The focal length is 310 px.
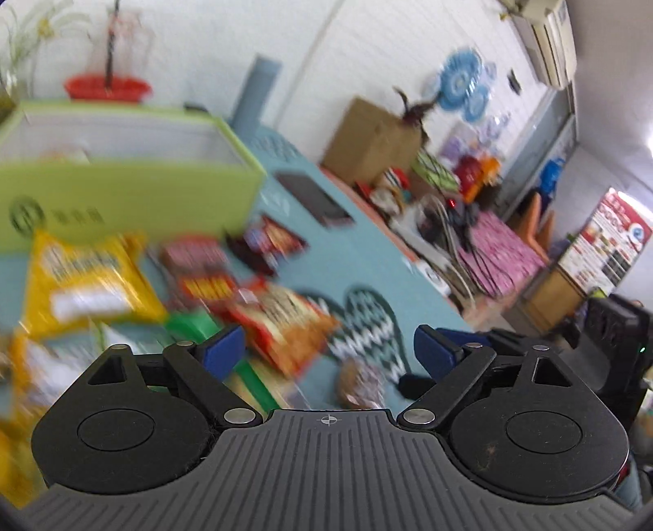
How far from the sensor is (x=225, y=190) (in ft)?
0.863

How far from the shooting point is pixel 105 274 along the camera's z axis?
0.170 metres

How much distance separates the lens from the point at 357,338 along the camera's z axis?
0.994 feet

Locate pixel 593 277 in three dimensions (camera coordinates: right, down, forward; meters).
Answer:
(2.088, 0.173, 1.778)

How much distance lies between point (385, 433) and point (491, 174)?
1.828 m

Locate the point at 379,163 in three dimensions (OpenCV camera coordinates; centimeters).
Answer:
(14.0, -28.0, 88.9)

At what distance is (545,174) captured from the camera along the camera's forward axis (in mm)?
2393

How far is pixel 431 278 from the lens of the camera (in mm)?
655

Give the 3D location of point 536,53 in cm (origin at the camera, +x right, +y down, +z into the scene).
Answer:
(105.0, -104.5, 104.2)

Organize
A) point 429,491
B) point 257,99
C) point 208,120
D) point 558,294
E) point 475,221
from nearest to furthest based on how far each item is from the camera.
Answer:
point 429,491, point 208,120, point 257,99, point 475,221, point 558,294

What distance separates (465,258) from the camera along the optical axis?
0.934 m

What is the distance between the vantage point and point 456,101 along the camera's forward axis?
1.111 m

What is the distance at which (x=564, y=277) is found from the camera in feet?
6.427

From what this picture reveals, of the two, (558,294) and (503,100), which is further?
(558,294)

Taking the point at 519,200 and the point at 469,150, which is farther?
the point at 519,200

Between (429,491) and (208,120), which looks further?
(208,120)

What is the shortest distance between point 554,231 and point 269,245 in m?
3.502

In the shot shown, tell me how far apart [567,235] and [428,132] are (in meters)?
2.592

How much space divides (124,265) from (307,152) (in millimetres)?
796

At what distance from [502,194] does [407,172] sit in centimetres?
170.5

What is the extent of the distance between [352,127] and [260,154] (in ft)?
1.320

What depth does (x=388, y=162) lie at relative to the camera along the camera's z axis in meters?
0.906

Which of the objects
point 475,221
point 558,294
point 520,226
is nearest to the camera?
point 475,221
